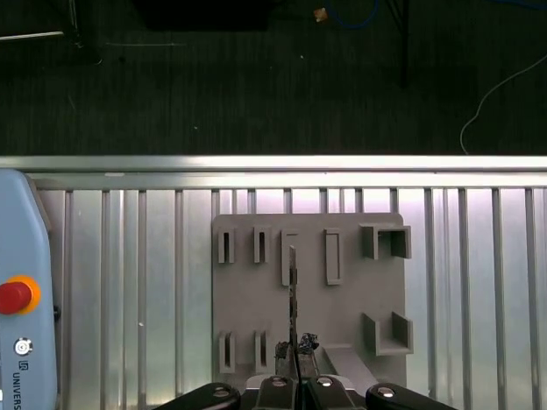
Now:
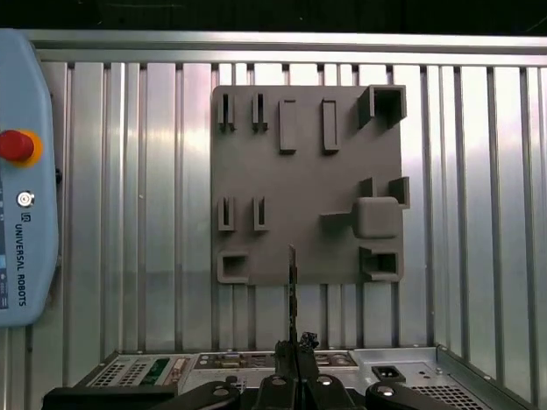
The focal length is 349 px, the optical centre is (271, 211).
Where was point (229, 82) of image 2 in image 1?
[229, 210]
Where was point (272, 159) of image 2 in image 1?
[273, 291]
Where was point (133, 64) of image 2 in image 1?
[132, 191]
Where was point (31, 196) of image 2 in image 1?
[29, 343]
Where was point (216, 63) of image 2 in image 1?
[217, 189]
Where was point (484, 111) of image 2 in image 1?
[489, 234]
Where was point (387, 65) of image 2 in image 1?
[390, 187]
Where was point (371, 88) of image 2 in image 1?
[374, 228]
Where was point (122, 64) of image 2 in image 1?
[121, 191]
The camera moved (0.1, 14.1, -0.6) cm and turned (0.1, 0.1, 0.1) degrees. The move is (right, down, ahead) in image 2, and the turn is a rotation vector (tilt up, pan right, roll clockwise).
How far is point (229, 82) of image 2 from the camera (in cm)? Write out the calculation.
Same point in image 1: (229, 210)
Lens distortion: small
With the camera's turn undone = (229, 210) rotated by (-0.1, -0.1, -0.1) degrees = (228, 211)
Disparity in y = 211 − 82 = 129 px
Pixels from centre = 211 − 211 = 0 px
Depth = (focal length × move down − pixels from centre × move ahead) ÷ disparity = (349 × 14.1 − 0 × (-0.6)) ÷ 129 = (4920.9 − 0) ÷ 129 = 4920.9 ÷ 129 = 38.1 cm
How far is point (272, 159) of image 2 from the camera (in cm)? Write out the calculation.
Same point in image 1: (273, 291)
Lens distortion: small
With the camera's turn undone = (273, 291) rotated by (-0.1, -0.1, -0.1) degrees = (273, 292)
Disparity in y = 292 − 159 = 133 px
Pixels from centre = 292 − 211 = 81 px
Depth = (focal length × move down − pixels from centre × move ahead) ÷ disparity = (349 × 14.1 − 81 × (-0.6)) ÷ 133 = (4920.9 − (-48.6)) ÷ 133 = 4969.5 ÷ 133 = 37.4 cm
